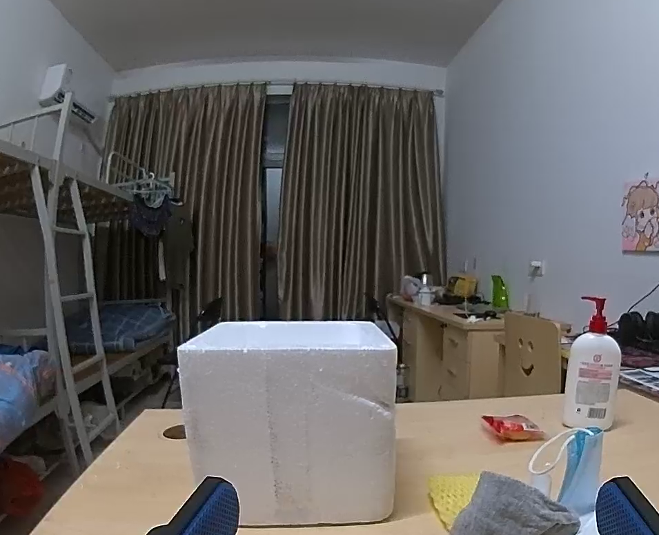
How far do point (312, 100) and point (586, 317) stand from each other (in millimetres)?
3096

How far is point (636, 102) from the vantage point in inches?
52.71

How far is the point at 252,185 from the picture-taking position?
12.390ft

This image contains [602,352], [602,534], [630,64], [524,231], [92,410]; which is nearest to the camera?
[602,534]

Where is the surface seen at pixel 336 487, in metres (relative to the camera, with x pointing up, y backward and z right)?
(-0.179, -0.318, 0.001)

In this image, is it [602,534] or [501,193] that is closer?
[602,534]

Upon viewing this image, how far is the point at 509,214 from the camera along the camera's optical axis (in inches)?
100.00

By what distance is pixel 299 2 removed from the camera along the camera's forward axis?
2959 millimetres

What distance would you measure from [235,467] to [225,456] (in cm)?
1.3

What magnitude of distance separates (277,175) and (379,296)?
4.896ft

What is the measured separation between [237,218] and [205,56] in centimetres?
173.3

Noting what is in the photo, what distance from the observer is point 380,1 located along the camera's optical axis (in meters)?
2.90

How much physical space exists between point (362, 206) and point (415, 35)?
5.486 ft

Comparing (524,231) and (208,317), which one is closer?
(524,231)

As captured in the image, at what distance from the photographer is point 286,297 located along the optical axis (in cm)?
372.1

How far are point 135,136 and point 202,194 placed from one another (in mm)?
995

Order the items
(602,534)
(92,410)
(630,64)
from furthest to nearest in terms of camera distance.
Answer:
(92,410)
(630,64)
(602,534)

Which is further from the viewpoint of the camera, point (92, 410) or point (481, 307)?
point (481, 307)

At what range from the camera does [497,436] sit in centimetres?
50.3

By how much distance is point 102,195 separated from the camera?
2.42m

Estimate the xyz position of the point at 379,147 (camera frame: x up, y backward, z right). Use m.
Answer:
(1.119, -3.834, 0.424)

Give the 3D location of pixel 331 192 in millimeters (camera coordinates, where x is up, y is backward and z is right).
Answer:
(676, -3777, 3)

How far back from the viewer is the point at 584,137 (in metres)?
1.73
